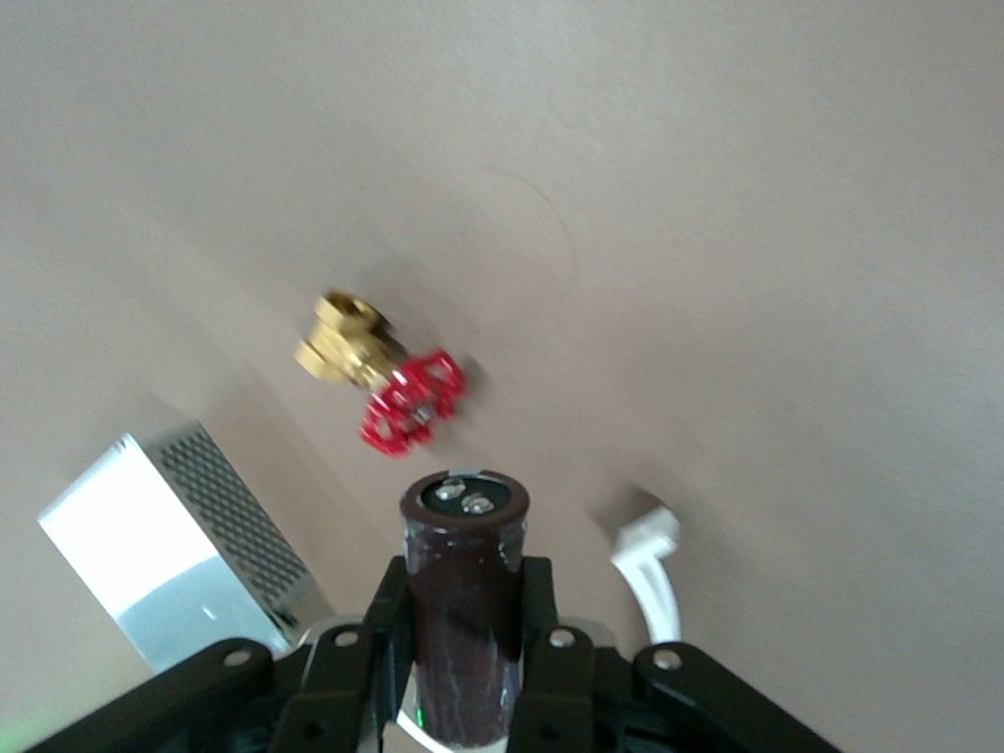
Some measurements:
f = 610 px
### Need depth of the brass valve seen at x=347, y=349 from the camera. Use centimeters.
about 26.2 cm

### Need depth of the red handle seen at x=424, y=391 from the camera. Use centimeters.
about 24.4 cm

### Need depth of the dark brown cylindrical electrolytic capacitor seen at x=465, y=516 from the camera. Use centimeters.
about 13.3 cm

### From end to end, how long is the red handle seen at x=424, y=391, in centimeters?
about 4.8 cm

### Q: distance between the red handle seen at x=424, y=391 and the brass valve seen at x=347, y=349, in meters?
about 0.044 m

